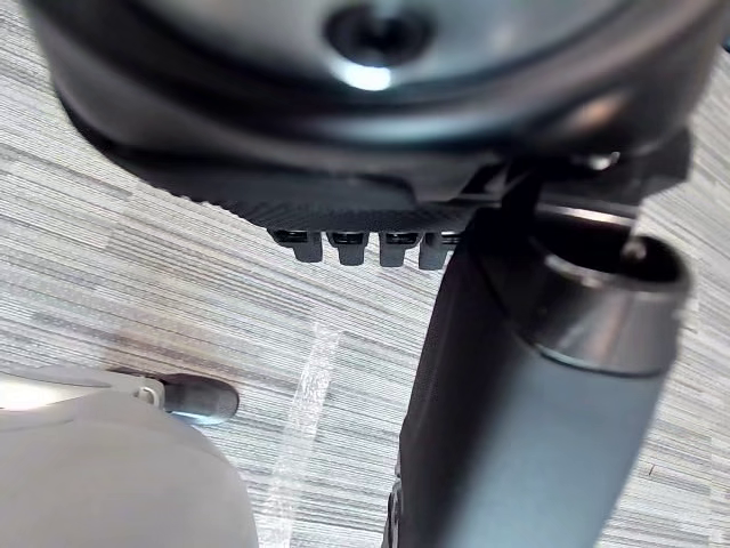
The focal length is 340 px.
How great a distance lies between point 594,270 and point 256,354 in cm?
55.0

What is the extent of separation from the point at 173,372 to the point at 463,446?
21.53 inches

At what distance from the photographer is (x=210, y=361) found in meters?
0.51

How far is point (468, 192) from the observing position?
0.181 feet

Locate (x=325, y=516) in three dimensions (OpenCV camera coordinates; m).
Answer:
(-0.090, 0.365, 0.553)

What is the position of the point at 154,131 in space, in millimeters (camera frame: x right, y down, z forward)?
(-33, -23, 49)

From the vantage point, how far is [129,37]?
0.130 ft

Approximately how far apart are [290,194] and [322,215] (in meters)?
0.01

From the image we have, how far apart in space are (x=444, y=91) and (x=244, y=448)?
0.58 metres

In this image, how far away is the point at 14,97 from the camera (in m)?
0.46

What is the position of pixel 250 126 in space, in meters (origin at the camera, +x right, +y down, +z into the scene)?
(-0.018, -0.022, 0.047)

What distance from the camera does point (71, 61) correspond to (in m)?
0.04

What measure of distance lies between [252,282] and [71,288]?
0.759 feet

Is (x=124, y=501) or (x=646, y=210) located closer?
(x=124, y=501)

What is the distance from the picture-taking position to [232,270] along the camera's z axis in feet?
1.75

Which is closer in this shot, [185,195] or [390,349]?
[185,195]

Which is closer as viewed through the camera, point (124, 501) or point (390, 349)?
point (124, 501)

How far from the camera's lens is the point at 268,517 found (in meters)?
0.52

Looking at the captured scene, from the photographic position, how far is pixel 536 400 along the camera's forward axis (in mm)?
44

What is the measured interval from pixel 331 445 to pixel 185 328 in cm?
29.5

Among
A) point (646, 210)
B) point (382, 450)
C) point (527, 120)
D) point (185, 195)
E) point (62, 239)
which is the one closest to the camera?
point (527, 120)

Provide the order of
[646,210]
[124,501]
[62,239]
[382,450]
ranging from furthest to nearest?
[646,210] > [382,450] > [62,239] > [124,501]

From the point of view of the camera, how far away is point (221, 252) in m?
0.53
